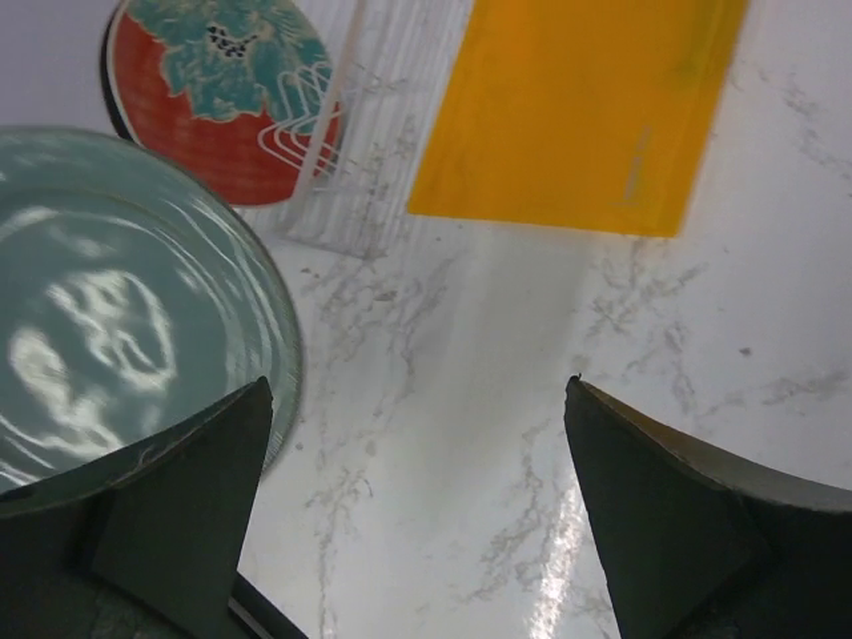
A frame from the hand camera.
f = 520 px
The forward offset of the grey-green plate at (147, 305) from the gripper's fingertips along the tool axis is 0.092 meters.
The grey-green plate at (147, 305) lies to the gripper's left.
